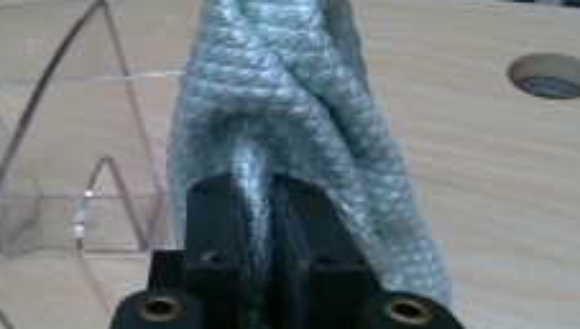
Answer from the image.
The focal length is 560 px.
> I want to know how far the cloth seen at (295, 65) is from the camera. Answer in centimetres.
It's about 9.1 centimetres away.
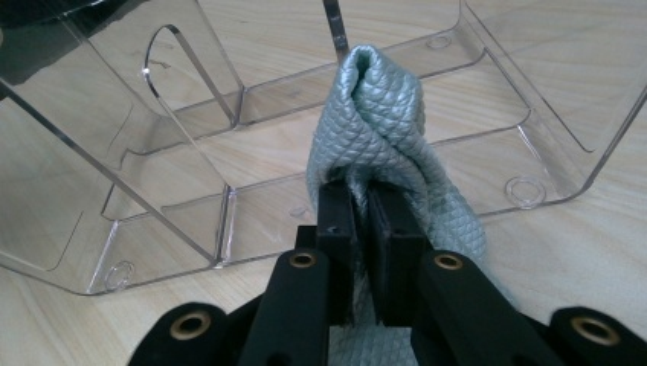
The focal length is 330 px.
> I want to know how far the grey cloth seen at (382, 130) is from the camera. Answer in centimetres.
It's about 8.9 centimetres away.
